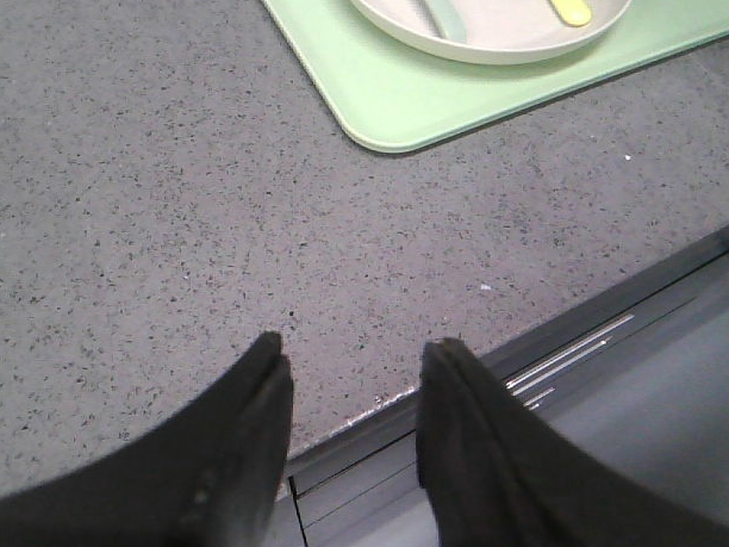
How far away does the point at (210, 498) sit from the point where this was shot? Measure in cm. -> 7.0 cm
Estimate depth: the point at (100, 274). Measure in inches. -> 11.9 in
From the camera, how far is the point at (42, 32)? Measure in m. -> 0.386 m
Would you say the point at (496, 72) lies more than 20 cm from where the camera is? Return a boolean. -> true
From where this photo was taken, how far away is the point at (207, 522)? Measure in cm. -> 6.9 cm
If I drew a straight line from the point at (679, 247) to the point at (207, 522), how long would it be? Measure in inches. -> 13.0 in
